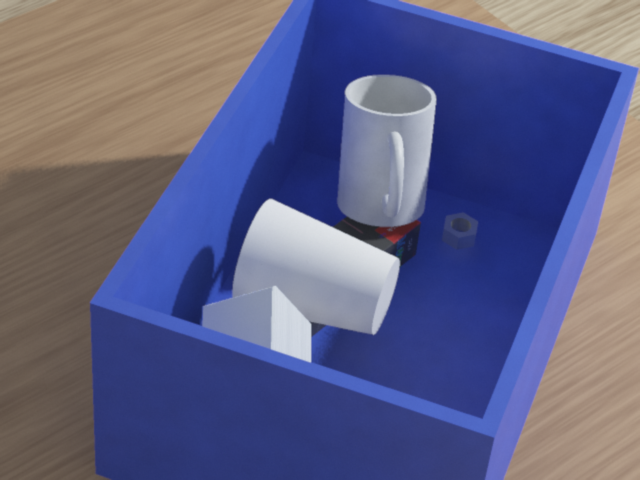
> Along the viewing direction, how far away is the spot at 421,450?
approx. 1.02 m
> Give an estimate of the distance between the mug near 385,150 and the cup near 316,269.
approx. 0.13 m
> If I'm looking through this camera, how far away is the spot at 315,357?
approx. 1.24 m
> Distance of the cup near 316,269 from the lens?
approx. 1.17 m
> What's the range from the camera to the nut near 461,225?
approx. 1.35 m
